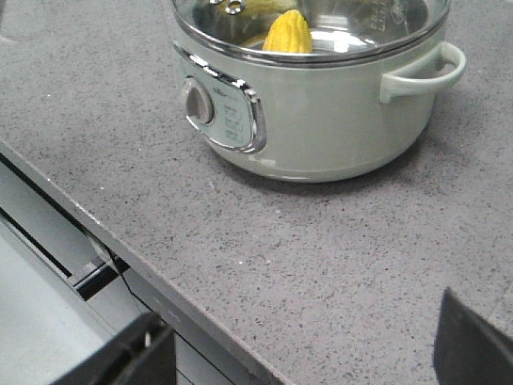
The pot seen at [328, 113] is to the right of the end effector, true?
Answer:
Yes
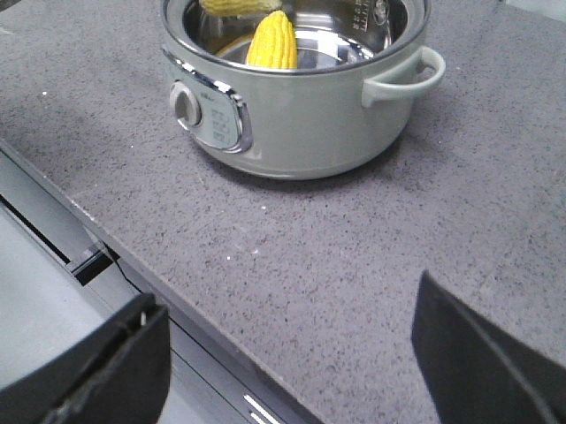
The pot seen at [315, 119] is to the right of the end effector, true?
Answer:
Yes
